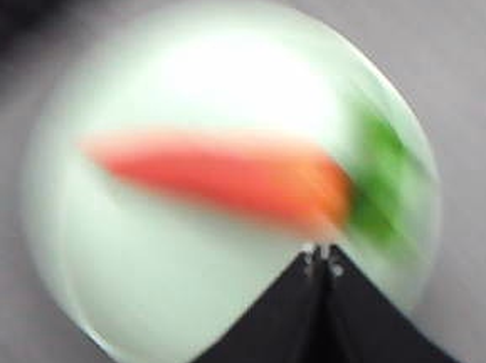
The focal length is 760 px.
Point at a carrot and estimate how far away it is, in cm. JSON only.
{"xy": [281, 182], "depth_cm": 38.6}
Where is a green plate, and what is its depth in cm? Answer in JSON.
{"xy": [150, 271], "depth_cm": 39.9}
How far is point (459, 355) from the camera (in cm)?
36.0
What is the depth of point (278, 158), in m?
0.406
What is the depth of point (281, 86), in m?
0.438
